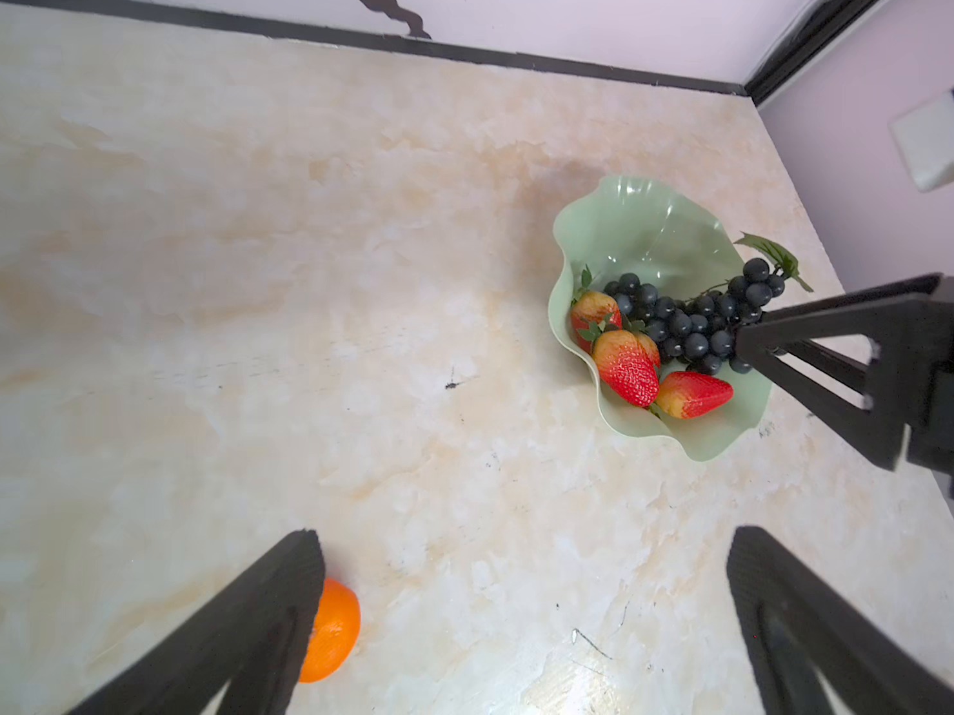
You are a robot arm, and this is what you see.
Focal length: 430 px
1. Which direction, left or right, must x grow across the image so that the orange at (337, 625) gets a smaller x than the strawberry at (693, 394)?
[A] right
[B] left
A
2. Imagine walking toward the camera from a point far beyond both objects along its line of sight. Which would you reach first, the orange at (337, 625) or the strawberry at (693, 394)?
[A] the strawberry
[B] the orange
A
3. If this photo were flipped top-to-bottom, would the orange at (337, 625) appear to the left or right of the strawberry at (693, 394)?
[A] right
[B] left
B
